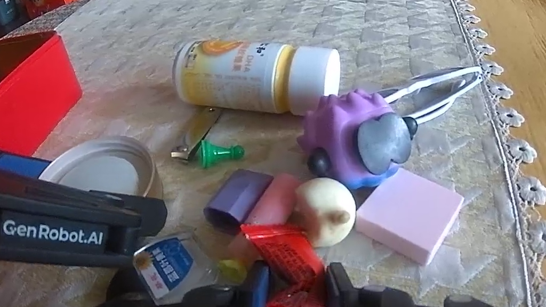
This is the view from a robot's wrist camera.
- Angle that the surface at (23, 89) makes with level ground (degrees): 90 deg
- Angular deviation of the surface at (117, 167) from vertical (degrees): 79 deg
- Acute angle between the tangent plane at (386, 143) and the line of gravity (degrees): 39 deg
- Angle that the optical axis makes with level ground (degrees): 42 deg
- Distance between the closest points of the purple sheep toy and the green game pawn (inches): 1.8 inches
